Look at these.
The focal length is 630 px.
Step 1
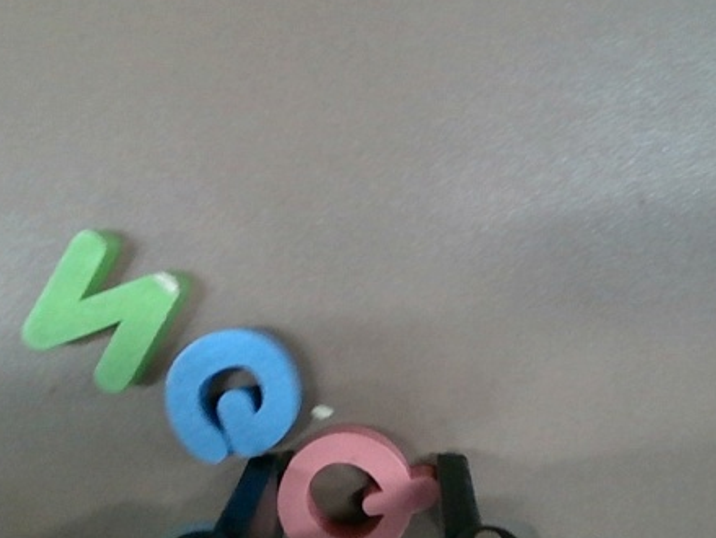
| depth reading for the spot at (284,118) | 16.0 cm |
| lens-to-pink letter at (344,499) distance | 15.8 cm |
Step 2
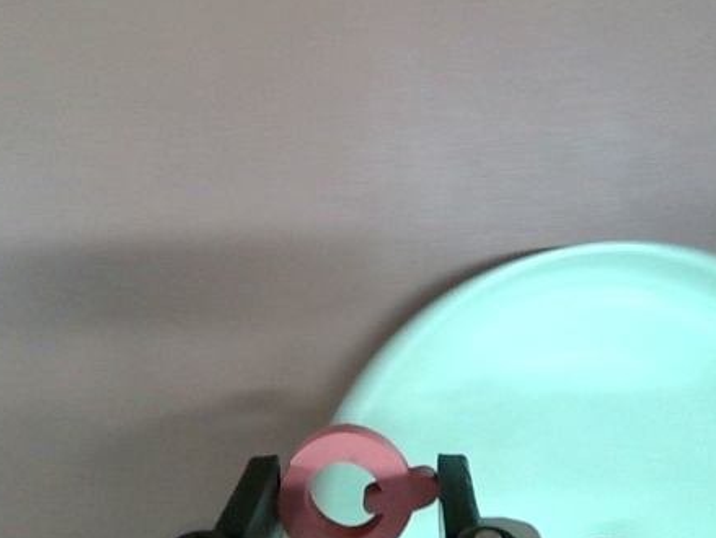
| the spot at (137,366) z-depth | 22.5 cm |
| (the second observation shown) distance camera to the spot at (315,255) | 22.3 cm |
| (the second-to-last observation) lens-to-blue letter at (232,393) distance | 15.3 cm |
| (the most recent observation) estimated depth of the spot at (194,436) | 22.6 cm |
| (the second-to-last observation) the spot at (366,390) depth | 15.9 cm |
